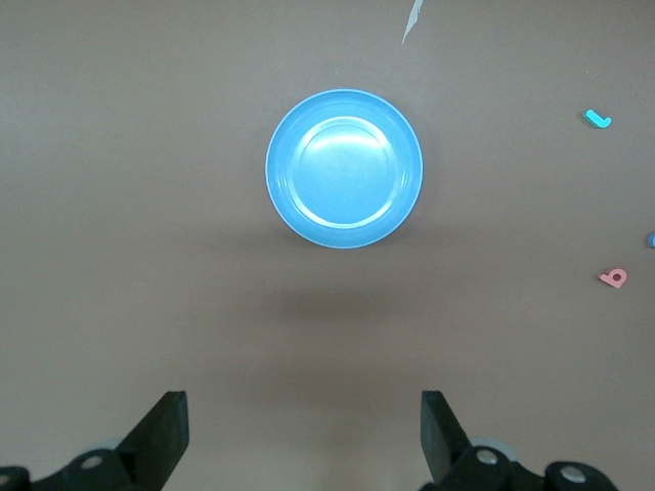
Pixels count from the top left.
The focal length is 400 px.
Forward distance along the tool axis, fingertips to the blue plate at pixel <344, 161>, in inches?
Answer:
14.3 in
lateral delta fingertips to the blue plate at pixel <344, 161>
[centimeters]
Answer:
2.7 cm to the right
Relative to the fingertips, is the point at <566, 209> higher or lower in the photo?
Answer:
higher
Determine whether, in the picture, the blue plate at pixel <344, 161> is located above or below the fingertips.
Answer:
above
